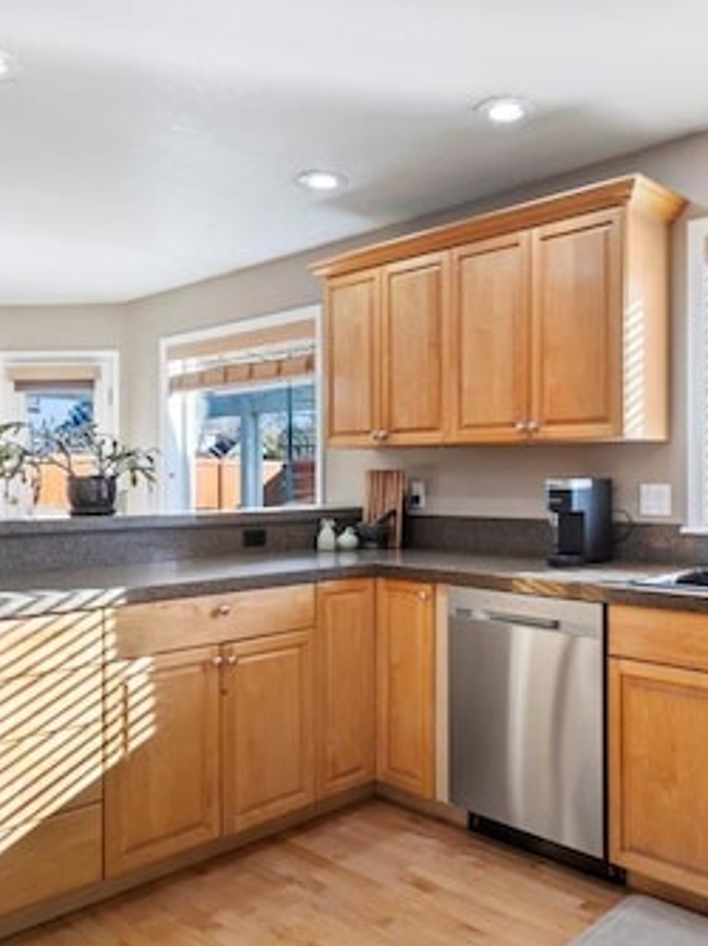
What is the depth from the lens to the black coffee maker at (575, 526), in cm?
302.1
